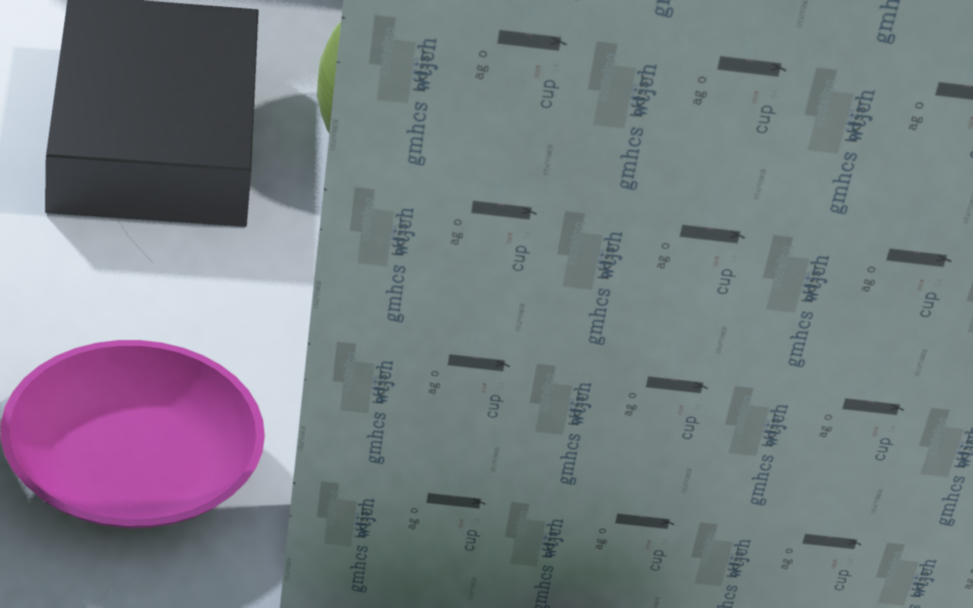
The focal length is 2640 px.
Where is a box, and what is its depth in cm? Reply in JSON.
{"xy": [153, 112], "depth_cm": 98.5}
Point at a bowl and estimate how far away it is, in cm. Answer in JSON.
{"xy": [132, 433], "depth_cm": 89.5}
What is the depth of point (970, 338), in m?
0.754
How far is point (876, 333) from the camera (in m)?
0.754
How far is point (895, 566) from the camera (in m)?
0.819
